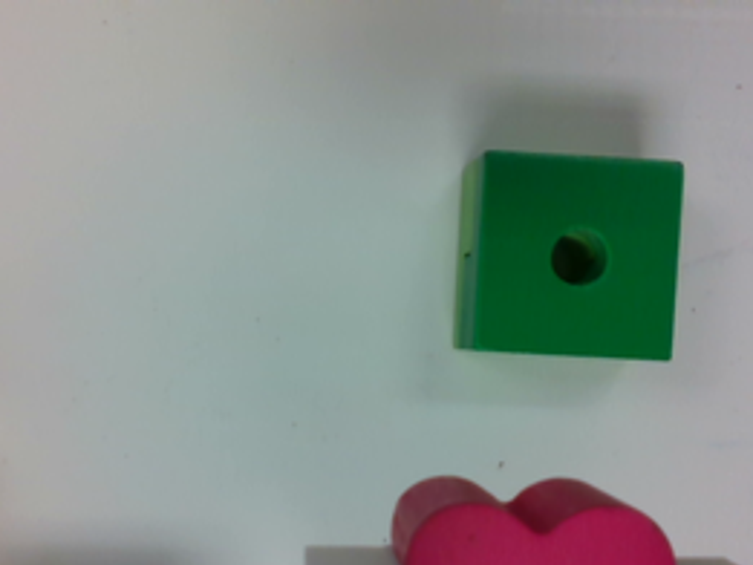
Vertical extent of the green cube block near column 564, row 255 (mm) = 29
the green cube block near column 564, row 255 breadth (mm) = 63
